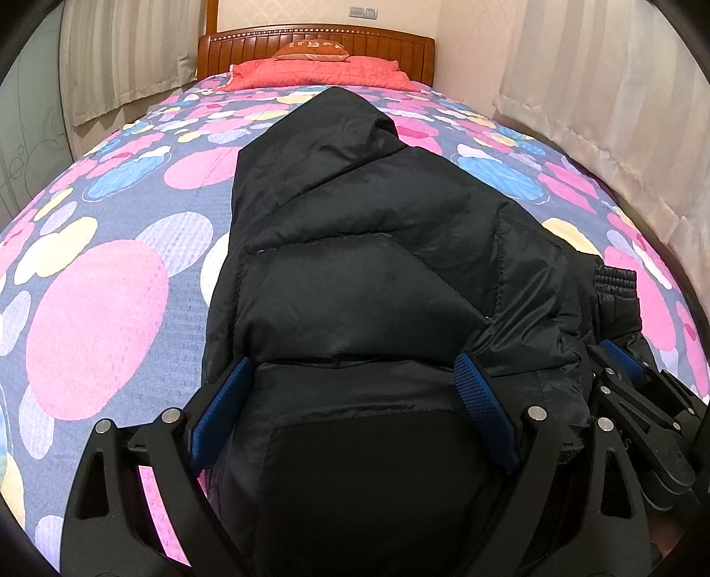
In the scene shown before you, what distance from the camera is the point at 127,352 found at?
0.396 feet

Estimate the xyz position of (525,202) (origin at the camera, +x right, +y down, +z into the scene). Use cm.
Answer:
(22.2, -11.0, 29.5)

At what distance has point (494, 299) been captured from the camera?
0.351 ft

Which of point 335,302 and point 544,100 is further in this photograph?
point 544,100

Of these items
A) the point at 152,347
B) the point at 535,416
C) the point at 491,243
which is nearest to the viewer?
the point at 535,416

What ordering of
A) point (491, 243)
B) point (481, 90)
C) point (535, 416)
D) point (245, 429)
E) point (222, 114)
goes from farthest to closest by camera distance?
1. point (481, 90)
2. point (222, 114)
3. point (491, 243)
4. point (245, 429)
5. point (535, 416)

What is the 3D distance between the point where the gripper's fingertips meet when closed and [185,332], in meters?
0.10

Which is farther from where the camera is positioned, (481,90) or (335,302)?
(481,90)

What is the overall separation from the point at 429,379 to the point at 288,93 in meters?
0.94

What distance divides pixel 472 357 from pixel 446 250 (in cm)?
4.5

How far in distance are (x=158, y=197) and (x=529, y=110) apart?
0.97 m

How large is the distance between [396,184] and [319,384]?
0.283 ft

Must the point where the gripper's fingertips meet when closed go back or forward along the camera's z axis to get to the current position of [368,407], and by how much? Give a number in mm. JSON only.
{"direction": "back", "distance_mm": 41}

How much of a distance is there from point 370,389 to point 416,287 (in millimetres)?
42

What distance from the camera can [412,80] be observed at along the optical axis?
1300 millimetres

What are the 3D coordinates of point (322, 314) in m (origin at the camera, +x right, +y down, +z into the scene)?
(-0.012, 0.010, 0.099)

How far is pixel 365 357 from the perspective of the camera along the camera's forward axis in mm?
100

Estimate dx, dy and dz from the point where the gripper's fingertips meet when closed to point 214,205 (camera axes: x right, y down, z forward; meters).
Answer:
(-0.134, -0.111, 0.096)

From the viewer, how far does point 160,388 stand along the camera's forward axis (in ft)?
0.37

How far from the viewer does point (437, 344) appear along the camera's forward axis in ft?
0.34

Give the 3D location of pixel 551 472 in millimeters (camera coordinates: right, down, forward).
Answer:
(47, 45, 41)

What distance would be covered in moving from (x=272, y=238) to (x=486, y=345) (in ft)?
0.33

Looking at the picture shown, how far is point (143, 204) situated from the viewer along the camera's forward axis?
22.1 centimetres

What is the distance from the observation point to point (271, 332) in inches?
3.90

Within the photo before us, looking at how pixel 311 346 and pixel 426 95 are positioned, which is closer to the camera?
pixel 311 346

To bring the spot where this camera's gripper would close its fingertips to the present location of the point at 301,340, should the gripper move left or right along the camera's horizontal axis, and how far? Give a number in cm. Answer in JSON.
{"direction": "left", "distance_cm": 2.0}

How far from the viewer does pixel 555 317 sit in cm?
10.6
